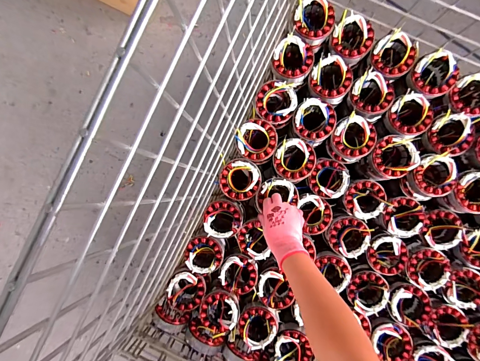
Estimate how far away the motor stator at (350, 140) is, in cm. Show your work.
Endpoints: (363, 117), (340, 161)
Physical size ≈ 10.4 cm
Size in the image = √((363 − 340)² + (161 − 117)²) = 50 px
Focal length ≈ 270 px
Depth = focal length × physical size / size in the image = 270 × 10.4 / 50 = 56.2 cm
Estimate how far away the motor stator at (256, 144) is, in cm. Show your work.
Endpoints: (257, 118), (257, 164)
Physical size ≈ 10.0 cm
Size in the image = 164 − 118 = 46 px
Depth = focal length × physical size / size in the image = 270 × 10.0 / 46 = 58.7 cm
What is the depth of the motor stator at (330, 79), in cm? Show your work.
Endpoints: (340, 57), (318, 98)
Physical size ≈ 9.7 cm
Size in the image = √((340 − 318)² + (98 − 57)²) = 47 px
Depth = focal length × physical size / size in the image = 270 × 9.7 / 47 = 55.7 cm
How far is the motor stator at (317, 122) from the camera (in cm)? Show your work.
Endpoints: (327, 103), (302, 139)
Physical size ≈ 9.3 cm
Size in the image = √((327 − 302)² + (139 − 103)²) = 44 px
Depth = focal length × physical size / size in the image = 270 × 9.3 / 44 = 57.1 cm
